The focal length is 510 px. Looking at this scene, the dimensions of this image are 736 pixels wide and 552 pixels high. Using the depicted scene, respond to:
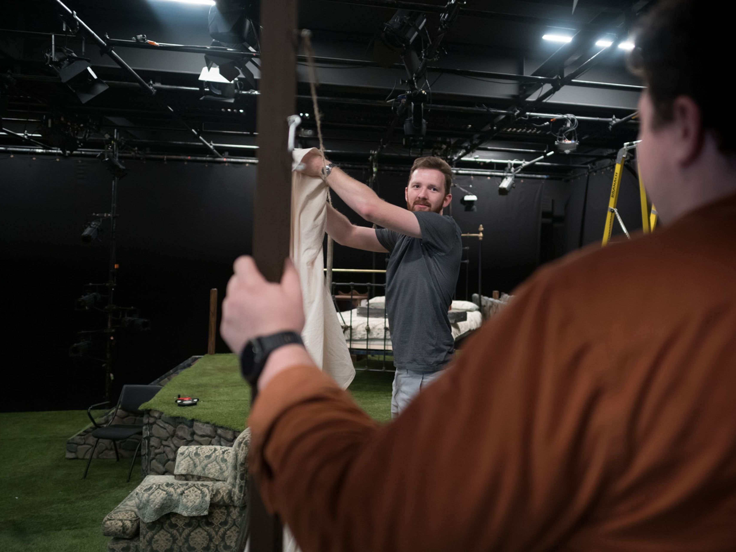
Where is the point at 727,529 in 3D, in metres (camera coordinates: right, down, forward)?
(0.31, 0.22, 0.43)

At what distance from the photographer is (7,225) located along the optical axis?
8.10 m

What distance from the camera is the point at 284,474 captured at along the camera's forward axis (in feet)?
1.71

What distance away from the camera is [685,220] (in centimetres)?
48

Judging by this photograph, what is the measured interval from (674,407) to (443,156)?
318 inches

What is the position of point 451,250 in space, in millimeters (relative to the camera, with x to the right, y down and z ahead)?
(370, -111, 2263)

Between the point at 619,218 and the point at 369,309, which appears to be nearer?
the point at 619,218

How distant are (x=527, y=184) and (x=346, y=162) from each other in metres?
3.30

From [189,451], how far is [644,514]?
3823 mm

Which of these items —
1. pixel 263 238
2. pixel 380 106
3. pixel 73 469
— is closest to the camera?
pixel 263 238

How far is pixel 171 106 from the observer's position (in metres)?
7.10

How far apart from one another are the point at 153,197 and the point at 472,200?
5.08 m

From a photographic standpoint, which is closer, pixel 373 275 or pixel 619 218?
pixel 619 218

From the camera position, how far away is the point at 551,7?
5053 mm

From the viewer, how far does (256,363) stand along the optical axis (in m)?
0.60

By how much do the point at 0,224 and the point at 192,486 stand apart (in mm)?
6839

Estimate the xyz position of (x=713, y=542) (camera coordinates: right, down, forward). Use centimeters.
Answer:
(30, 23, 43)

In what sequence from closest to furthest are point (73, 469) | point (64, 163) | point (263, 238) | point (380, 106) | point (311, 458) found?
point (311, 458), point (263, 238), point (73, 469), point (380, 106), point (64, 163)

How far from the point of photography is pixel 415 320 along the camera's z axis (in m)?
2.27

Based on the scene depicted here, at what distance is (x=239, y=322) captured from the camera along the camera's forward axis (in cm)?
63

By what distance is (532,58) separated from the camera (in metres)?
6.18

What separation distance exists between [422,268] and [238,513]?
7.46ft

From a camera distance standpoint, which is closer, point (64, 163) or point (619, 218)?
point (619, 218)
